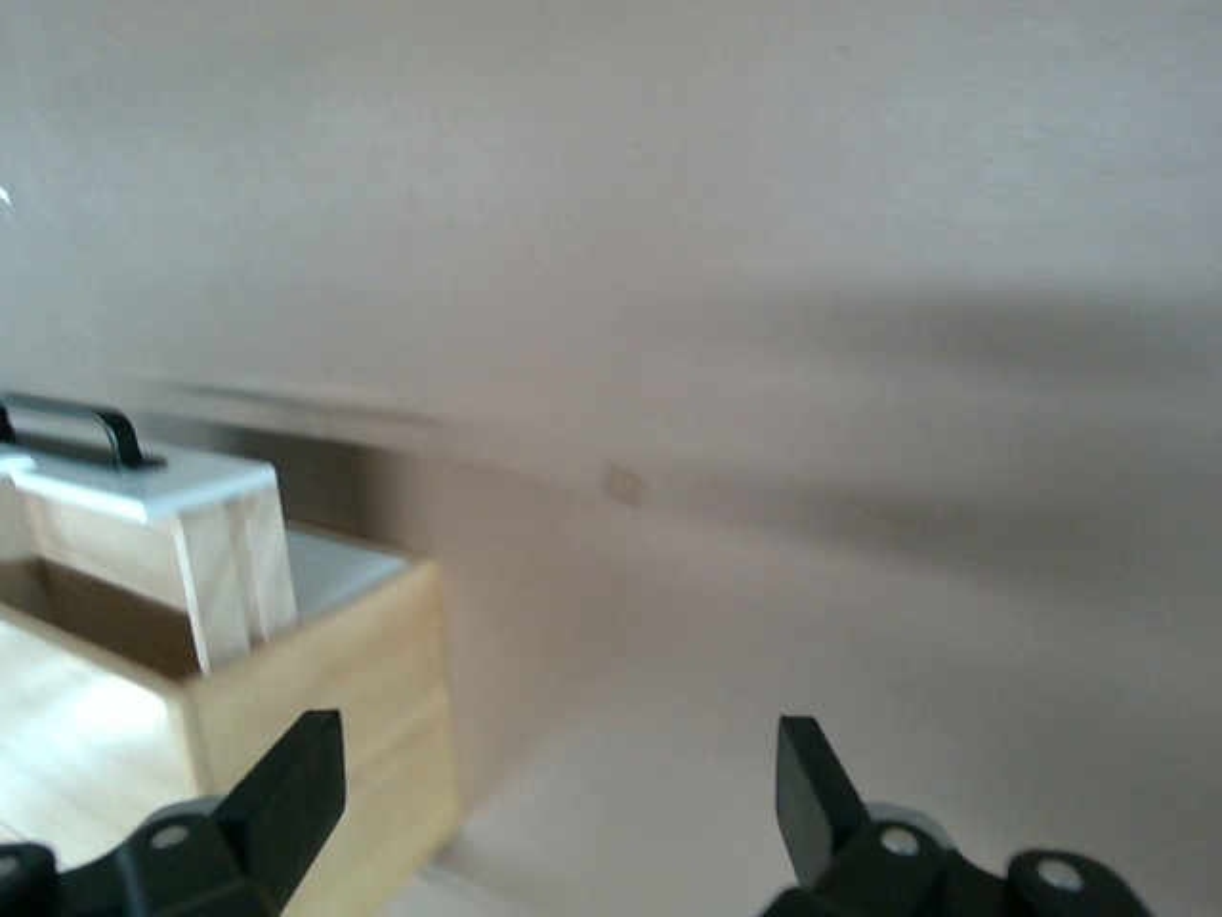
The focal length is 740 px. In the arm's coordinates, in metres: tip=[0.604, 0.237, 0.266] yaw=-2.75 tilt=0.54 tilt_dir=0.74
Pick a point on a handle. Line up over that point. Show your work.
Handle: pixel (121, 434)
Spot straight below the gripper: (838, 443)
Gap right in the picture ≈ -0.366 m
Gap up in the picture ≈ 0.003 m
Picture right, in the arm's axes = (cos(yaw), sin(yaw)) = (cos(-2.75), sin(-2.75)) = (-0.924, -0.382)
Picture up, in the arm's axes = (-sin(yaw), cos(yaw)) = (0.382, -0.924)
Move = gap right * picture right + gap up * picture up = -0.366 * (-0.924, -0.382) + 0.003 * (0.382, -0.924) = (0.339, 0.137) m
New position = tip + move = (0.604, 0.237) + (0.339, 0.137) = (0.943, 0.374) m
Length of the move = sqrt(0.339^2 + 0.137^2) = 0.366 m
Lined up to begin with (within 0.02 m)? 0.366 >= 0.02, so no
